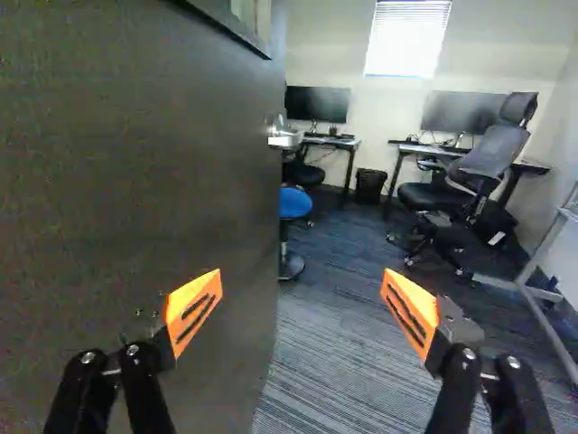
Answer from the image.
Input: Depth to the door at pixel x=153, y=180, please. Tell me briefly.
Output: Roughly 20.9 cm.
Input: Check: the surface at x=363, y=149 nearer than 190 cm to camera? (yes/no)
Output: No
Input: From the camera, how far is the office chair at pixel x=451, y=193? Tell me briefly.
Output: About 161.3 cm.
Input: Give me the depth of the blue stool at pixel x=294, y=203. Tell me briefly.
Output: That's 122.7 cm.
Input: Estimate depth: the surface at x=250, y=89. Tell me briefly.
Output: 38.3 cm, roughly.
